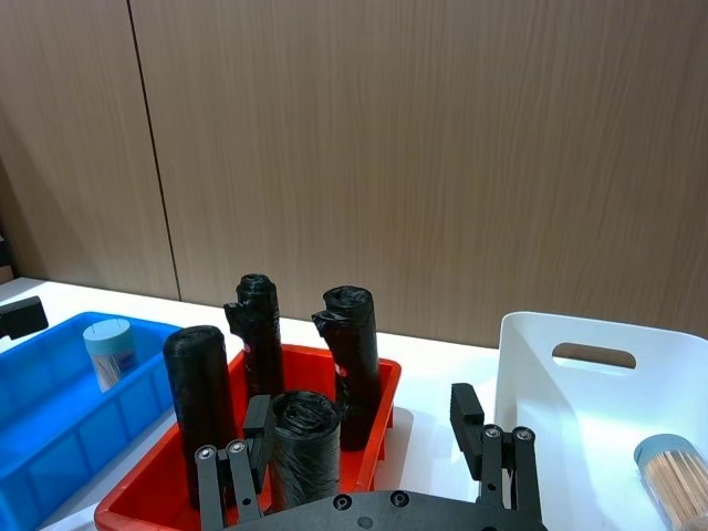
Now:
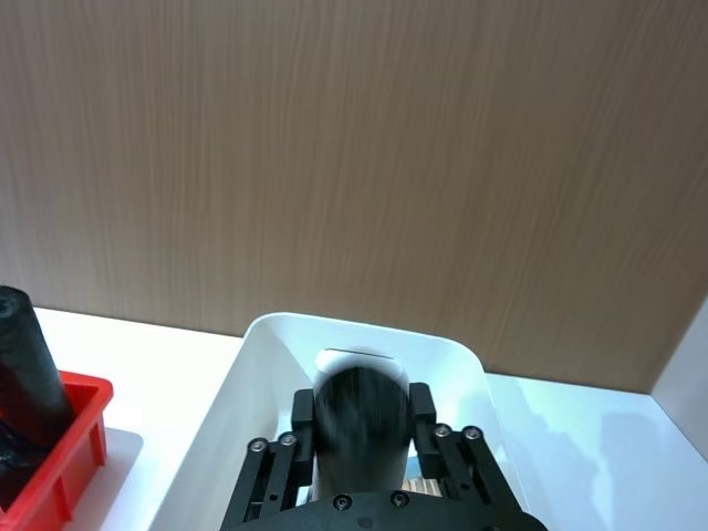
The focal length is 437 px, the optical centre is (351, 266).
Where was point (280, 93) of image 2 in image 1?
[506, 138]
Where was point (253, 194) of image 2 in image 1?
[480, 220]
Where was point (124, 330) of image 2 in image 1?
hidden
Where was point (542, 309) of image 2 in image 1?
out of view
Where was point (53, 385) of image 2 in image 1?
[376, 357]
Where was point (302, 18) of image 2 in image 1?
[526, 78]
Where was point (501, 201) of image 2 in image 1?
out of view
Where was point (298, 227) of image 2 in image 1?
[518, 246]
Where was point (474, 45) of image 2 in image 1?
[688, 74]
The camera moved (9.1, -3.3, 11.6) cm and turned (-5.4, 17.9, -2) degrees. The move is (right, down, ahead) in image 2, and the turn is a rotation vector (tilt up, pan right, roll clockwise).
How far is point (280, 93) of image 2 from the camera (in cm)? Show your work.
Match in image 1: (506, 138)
Lens distortion: small
With the camera's turn undone = (506, 138) rotated by (5.4, -17.9, 2) degrees = (371, 104)
Parallax in x = 371 - 280 = 91 px
Pixels from centre = 371 - 351 = 20 px
Depth = (focal length * move right - pixels from centre * move ahead) / parallax = (437 * 9.1 - 20 * 11.6) / 91 = (3976.7 - 232) / 91 = 3744.7 / 91 = 41.2 cm
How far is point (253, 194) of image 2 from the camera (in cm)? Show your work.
Match in image 1: (480, 220)
Lens distortion: small
With the camera's turn undone = (480, 220) rotated by (5.4, -17.9, 2) degrees = (343, 182)
Parallax in x = 343 - 253 = 90 px
Pixels from centre = 343 - 351 = -8 px
Depth = (focal length * move right - pixels from centre * move ahead) / parallax = (437 * 9.1 - (-8) * 11.6) / 90 = (3976.7 - (-92.8)) / 90 = 4069.5 / 90 = 45.2 cm
